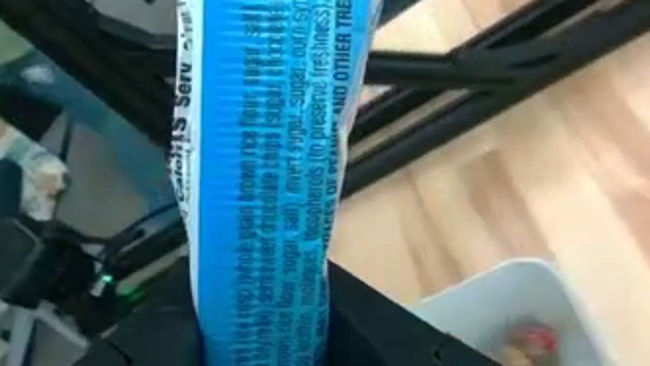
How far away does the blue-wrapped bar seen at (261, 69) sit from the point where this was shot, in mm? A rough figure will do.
Estimated at 73 millimeters.
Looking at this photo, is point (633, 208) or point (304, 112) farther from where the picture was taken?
Point (633, 208).
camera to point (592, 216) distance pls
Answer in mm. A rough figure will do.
Somewhere near 448 millimeters.
